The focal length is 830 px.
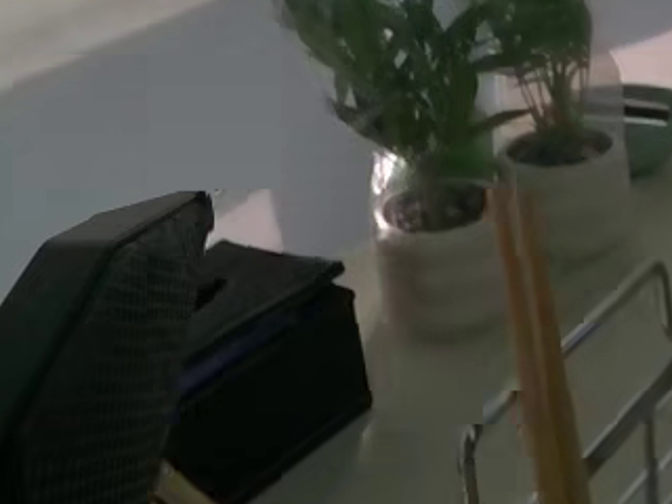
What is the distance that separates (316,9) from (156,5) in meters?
0.231

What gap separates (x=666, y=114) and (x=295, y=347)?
0.426m

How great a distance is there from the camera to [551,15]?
0.552 meters

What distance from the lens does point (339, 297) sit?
46.2 centimetres

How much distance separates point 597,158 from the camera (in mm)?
575

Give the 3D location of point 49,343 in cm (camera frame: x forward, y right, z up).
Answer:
(6.8, -2.2, -0.7)

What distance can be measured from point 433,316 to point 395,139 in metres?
0.115

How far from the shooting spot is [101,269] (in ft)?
0.246

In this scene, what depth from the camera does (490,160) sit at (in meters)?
0.577

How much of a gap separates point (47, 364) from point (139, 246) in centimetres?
1.9

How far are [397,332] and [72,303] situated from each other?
19.04 inches

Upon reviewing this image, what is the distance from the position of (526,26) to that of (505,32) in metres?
0.017

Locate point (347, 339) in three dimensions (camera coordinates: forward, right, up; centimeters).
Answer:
(47.1, 0.7, -4.7)

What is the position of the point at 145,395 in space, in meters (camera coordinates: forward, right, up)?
(0.084, -0.018, -0.014)

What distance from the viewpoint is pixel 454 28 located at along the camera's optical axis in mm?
530

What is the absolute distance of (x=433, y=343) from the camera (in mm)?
539

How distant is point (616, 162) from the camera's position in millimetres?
590

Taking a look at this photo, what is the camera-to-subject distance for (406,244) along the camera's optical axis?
20.41 inches
